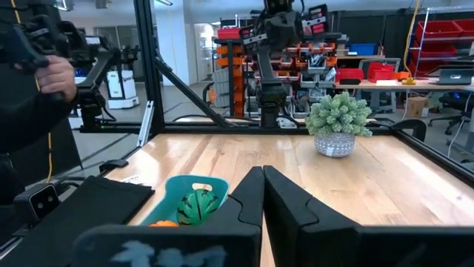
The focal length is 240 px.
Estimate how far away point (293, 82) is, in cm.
213.5
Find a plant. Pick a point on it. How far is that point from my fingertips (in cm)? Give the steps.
Where the fingertips would meet: at (261, 174), depth ≈ 10.9 cm
Plant: at (339, 113), depth ≈ 51.4 cm
Ahead = object depth − fingertip depth = 51.4 − 10.9 = 40.5 cm
Right of the fingertips ≈ 20.8 cm
Down from the fingertips ≈ -6.2 cm
Straight-line distance = √(ahead² + right² + down²) = √(40.5² + 20.8² + (-6.2)²) = 45.9 cm
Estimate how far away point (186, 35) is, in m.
4.70
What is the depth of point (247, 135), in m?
0.73
